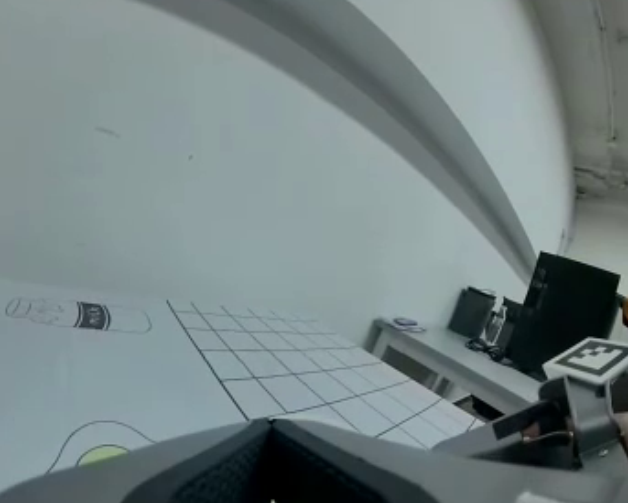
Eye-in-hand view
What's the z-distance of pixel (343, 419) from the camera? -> around 28.4cm
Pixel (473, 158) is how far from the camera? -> around 103.8cm
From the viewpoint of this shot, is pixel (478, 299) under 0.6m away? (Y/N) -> N
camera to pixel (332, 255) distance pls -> around 79.8cm
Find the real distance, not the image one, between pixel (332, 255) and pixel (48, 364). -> around 69.7cm
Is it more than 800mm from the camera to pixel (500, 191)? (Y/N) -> Y
